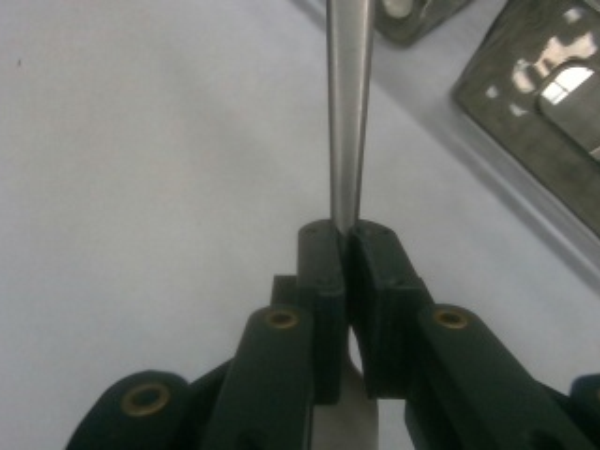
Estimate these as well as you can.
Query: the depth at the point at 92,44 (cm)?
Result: 20.3 cm
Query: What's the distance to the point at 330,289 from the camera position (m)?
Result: 0.073 m
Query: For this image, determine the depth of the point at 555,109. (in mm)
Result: 163 mm
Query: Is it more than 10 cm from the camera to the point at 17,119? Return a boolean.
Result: true
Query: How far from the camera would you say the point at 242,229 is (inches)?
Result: 7.1 in
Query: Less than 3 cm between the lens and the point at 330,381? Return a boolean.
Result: false
